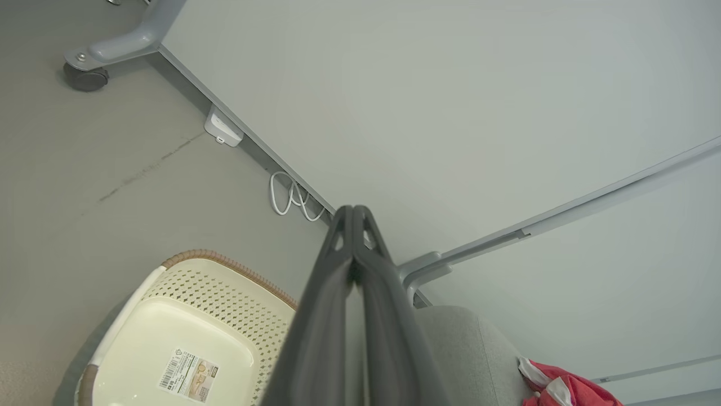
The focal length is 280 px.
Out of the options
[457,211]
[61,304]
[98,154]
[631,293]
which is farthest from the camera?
[631,293]

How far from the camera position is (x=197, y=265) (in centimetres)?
39.5

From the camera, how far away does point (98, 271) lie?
1.319 feet

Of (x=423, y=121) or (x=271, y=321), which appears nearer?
(x=271, y=321)

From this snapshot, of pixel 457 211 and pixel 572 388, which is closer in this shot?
pixel 572 388

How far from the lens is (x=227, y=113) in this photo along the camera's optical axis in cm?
68.8

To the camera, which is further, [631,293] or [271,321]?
[631,293]

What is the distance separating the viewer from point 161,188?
539 mm

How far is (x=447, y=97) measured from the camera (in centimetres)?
60.8

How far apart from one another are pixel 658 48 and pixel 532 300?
0.831 meters

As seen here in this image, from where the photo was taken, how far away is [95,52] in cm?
47.9

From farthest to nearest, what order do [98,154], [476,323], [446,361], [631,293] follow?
[631,293], [476,323], [446,361], [98,154]

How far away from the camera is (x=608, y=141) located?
62.4 centimetres

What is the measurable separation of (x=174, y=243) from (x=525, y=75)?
77.0 centimetres

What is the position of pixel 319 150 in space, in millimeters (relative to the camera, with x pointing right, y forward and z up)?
(-106, 723, 114)

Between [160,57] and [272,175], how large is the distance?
407 millimetres

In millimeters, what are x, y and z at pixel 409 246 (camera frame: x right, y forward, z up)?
(161, 903, -173)

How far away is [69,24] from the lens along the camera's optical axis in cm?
53.0

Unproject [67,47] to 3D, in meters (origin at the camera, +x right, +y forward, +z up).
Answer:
(-0.579, 0.510, 0.290)

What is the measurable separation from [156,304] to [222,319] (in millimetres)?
107

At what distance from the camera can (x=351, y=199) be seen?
807 mm

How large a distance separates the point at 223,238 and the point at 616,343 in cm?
152.3

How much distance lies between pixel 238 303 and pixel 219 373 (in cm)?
12.2
